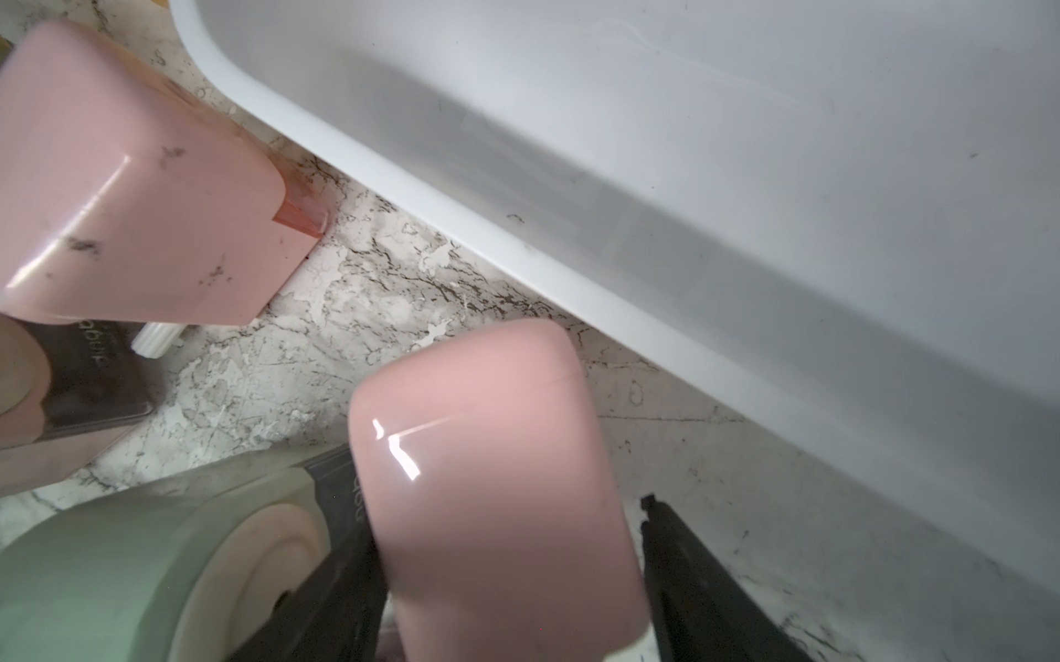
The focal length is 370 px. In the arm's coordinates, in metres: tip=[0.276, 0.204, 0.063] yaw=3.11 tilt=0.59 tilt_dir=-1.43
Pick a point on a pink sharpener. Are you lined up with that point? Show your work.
Pink sharpener: at (487, 459)
Spot straight below the gripper: (518, 532)
Offset right in the picture ≈ -0.004 m
Offset up in the picture ≈ 0.023 m
Picture right, in the arm's axes = (cos(yaw), sin(yaw)) = (cos(3.11), sin(3.11)) = (-1.000, 0.032)
Picture up, in the arm's axes = (-sin(yaw), cos(yaw)) = (-0.032, -1.000)
Move = offset right * picture right + offset up * picture up = -0.004 * (-1.000, 0.032) + 0.023 * (-0.032, -1.000) = (0.003, -0.023) m
New position = tip + move = (0.276, 0.204) + (0.003, -0.023) = (0.279, 0.181) m
Distance to move = sqrt(0.003^2 + (-0.023)^2) = 0.023 m
Lined up (within 0.02 m)? 0.023 >= 0.02, so no
